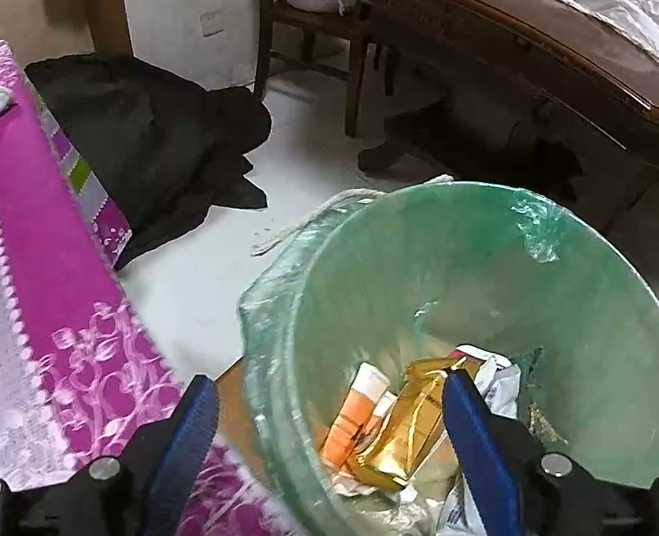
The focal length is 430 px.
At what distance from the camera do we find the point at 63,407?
0.157 meters

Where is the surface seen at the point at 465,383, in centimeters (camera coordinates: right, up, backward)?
(3.6, -3.0, -10.5)

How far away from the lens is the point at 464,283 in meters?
0.306

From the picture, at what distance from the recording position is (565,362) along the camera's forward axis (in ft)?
0.924

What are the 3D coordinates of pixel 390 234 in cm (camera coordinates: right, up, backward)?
(3.6, 2.0, -25.4)

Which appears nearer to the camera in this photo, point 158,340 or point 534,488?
point 534,488

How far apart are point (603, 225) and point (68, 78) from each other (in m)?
1.747

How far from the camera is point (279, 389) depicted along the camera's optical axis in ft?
0.574

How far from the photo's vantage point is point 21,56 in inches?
41.42

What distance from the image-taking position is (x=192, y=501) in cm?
14.4

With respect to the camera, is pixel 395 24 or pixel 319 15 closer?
pixel 395 24

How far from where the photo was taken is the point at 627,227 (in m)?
1.267

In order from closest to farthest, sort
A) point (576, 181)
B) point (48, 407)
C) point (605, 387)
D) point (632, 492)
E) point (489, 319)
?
1. point (632, 492)
2. point (48, 407)
3. point (605, 387)
4. point (489, 319)
5. point (576, 181)

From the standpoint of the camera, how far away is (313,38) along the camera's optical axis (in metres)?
1.576

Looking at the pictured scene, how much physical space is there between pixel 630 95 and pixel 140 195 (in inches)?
41.79

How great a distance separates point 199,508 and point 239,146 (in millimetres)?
1305

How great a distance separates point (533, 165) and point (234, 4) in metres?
1.142

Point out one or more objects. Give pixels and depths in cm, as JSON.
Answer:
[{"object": "green bag", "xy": [593, 307], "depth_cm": 25.5}, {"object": "orange tube", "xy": [351, 424], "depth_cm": 27.0}, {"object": "gold packet", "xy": [400, 430], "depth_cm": 26.6}, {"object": "black garment", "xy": [162, 145], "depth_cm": 109.7}, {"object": "wooden table", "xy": [537, 46], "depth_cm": 42.9}]
